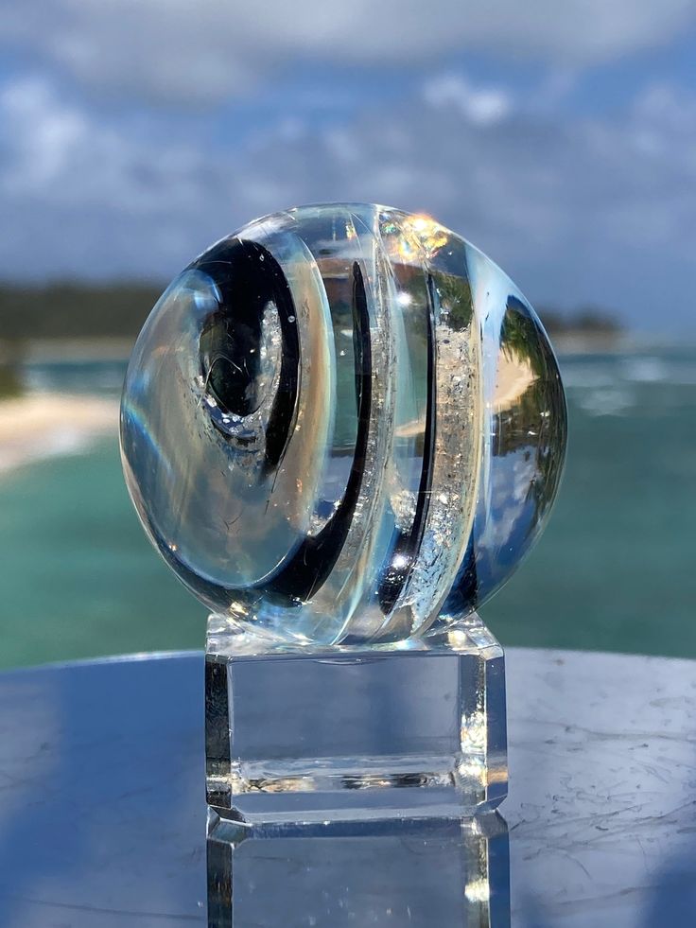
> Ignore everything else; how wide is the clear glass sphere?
0.041m
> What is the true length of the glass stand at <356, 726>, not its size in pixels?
0.029m
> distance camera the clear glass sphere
0.165m
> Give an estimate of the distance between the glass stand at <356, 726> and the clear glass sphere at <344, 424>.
0.031m
